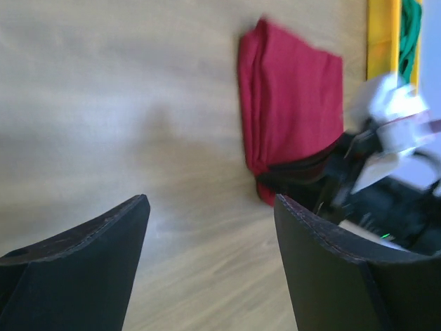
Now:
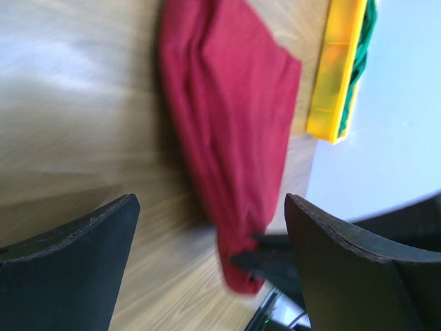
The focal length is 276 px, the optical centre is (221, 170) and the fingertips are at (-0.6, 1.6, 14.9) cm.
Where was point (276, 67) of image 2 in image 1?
[319, 64]
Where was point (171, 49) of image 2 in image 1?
[244, 65]
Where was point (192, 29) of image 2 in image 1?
[255, 52]
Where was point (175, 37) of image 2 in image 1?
[246, 59]
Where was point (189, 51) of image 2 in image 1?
[254, 65]
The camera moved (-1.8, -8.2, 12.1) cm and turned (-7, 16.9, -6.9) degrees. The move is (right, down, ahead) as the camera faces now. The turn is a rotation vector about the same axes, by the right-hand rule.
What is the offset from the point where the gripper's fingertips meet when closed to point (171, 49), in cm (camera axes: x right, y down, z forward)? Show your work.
Match in image 1: (244, 65)
Lens distortion: small
Without the rotation = (244, 65) rotated by (7, -16.9, 6.9) degrees = (176, 21)
Shift in y = 21 - 49 = -28 px
Pixels from centre = 21 - 170 = -149 px
Depth = (focal length × move down - pixels from centre × move ahead) / shift = (276 × (-8.2) - (-149) × 12.1) / (-28) = (-2263.2 - (-1802.9)) / (-28) = -460.3 / (-28) = 16.4 cm
Right of the camera = (x - centre x) × depth / focal length = (171 - 221) × 16.4 / 276 = -3.0 cm
Down from the camera = (y - centre y) × depth / focal length = (49 - 170) × 16.4 / 276 = -7.2 cm
From the fingertips = (right, down, depth) - fingertips = (-3.0, -7.2, 16.4) - (-0.6, 1.6, 14.9) = (-2.4, -8.8, 1.5) cm
Would closing now pinch that exact spot? no
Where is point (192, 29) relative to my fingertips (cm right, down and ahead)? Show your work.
Match in image 1: (255, 52)
Lens distortion: small
Without the rotation = (255, 52) rotated by (7, -16.9, 6.9) degrees = (190, 10)
Shift in y = 10 - 29 = -19 px
Pixels from centre = 10 - 170 = -160 px
Depth = (focal length × move down - pixels from centre × move ahead) / shift = (276 × (-8.2) - (-160) × 12.1) / (-19) = (-2263.2 - (-1936)) / (-19) = -327.2 / (-19) = 17.2 cm
Right of the camera = (x - centre x) × depth / focal length = (192 - 221) × 17.2 / 276 = -1.8 cm
Down from the camera = (y - centre y) × depth / focal length = (29 - 170) × 17.2 / 276 = -8.8 cm
From the fingertips = (right, down, depth) - fingertips = (-1.8, -8.8, 17.2) - (-0.6, 1.6, 14.9) = (-1.2, -10.4, 2.3) cm
Would closing now pinch that exact spot? no
